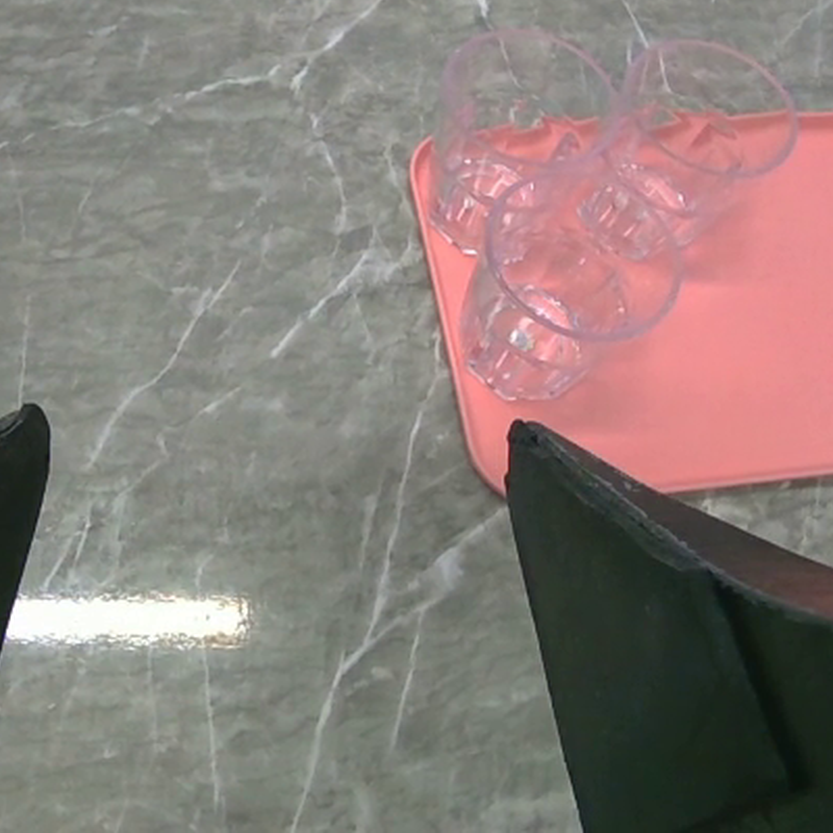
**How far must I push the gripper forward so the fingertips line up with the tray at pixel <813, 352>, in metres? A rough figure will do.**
0.19

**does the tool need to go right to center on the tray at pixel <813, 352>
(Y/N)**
Y

